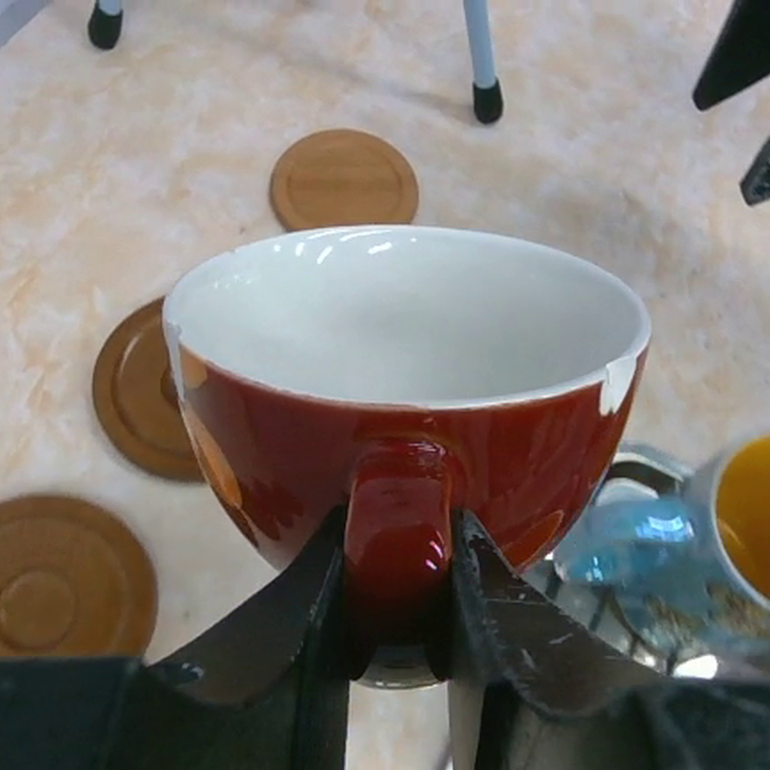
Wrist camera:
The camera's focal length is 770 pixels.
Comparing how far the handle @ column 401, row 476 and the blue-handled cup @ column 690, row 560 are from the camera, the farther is the blue-handled cup.
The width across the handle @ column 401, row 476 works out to 1.5 cm.
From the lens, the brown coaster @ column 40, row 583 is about 36.7 cm away.
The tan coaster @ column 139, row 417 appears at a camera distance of 40.1 cm.
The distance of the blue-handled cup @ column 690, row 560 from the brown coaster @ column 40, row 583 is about 29.6 cm.
